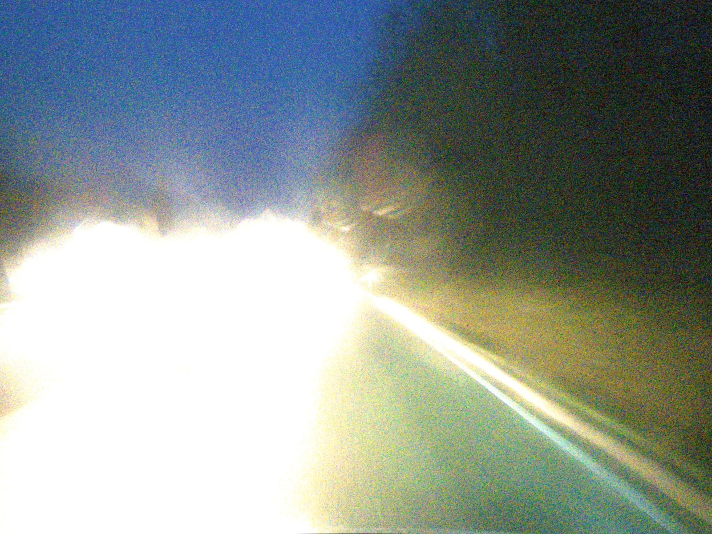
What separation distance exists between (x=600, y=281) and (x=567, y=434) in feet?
33.6

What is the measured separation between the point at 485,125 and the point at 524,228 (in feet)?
12.8

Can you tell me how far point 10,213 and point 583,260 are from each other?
37061 millimetres

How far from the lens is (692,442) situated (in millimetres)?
6056

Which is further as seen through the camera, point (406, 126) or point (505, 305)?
point (406, 126)

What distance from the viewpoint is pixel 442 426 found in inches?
277

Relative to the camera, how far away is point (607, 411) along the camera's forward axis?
7180 mm

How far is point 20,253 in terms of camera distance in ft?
141

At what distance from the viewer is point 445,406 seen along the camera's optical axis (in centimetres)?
797

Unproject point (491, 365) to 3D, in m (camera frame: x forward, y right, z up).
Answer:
(10.92, 2.05, -1.43)

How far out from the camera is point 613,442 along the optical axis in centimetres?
636

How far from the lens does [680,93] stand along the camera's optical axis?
16752mm

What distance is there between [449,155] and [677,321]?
88.5ft

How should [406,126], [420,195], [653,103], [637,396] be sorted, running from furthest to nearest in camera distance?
1. [420,195]
2. [406,126]
3. [653,103]
4. [637,396]

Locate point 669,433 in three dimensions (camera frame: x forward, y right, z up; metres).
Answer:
(6.52, 2.83, -1.43)

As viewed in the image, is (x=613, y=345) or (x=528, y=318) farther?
(x=528, y=318)

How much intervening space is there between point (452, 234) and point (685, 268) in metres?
26.9

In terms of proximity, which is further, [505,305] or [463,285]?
[463,285]

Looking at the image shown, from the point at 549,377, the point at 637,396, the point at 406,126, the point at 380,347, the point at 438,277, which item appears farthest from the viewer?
the point at 406,126

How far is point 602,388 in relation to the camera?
9294 millimetres

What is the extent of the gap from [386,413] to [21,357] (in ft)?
22.6

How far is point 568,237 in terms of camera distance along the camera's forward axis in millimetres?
23471

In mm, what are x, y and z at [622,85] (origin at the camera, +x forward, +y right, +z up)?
(16096, 5977, 3884)
